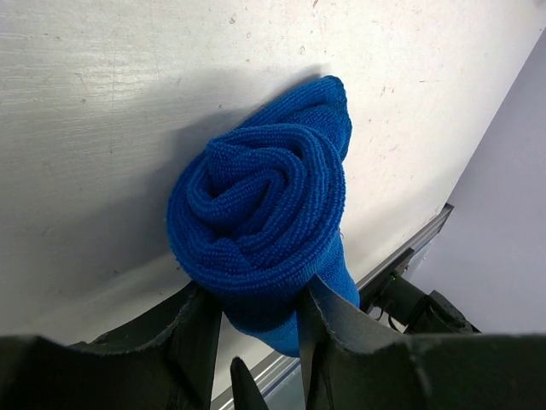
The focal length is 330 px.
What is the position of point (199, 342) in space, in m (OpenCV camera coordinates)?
(-0.022, 0.037, 0.091)

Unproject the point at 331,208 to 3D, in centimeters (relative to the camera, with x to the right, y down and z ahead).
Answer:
(1.8, 0.0, 11.4)

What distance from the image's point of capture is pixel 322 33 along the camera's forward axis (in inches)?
5.96

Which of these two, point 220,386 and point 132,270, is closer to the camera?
point 132,270

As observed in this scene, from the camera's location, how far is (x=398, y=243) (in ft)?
1.713

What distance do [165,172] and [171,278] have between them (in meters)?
0.060

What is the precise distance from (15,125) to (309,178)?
0.085 meters

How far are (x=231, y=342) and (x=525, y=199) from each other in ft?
2.070

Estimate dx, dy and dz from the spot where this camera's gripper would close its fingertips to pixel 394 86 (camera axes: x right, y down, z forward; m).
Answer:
(0.089, -0.109, 0.083)

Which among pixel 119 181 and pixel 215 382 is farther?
pixel 215 382

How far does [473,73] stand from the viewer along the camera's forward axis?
34.6 centimetres

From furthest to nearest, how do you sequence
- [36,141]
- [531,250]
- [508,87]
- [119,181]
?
[531,250]
[508,87]
[119,181]
[36,141]

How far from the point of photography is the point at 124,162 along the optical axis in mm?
114

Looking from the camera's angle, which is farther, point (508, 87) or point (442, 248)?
point (442, 248)

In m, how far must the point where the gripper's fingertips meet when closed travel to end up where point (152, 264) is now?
0.048

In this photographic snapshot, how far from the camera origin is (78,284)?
0.411ft

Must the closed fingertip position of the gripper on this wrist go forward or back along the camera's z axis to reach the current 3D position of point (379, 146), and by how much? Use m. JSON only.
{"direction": "forward", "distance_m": 0.118}

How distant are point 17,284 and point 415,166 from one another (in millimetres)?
357

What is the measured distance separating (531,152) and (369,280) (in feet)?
1.291

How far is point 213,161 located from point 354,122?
12.5 centimetres

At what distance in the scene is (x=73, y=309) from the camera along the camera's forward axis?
0.427ft

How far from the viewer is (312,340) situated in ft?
0.253

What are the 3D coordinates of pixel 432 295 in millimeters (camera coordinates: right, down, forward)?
(235, 134, 507)

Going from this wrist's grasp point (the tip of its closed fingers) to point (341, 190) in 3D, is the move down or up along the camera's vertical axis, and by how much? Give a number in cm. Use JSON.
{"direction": "up", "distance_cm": 3.0}

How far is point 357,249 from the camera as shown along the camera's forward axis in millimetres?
373

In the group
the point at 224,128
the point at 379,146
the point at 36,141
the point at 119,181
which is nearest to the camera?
the point at 36,141

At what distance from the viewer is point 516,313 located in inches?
27.28
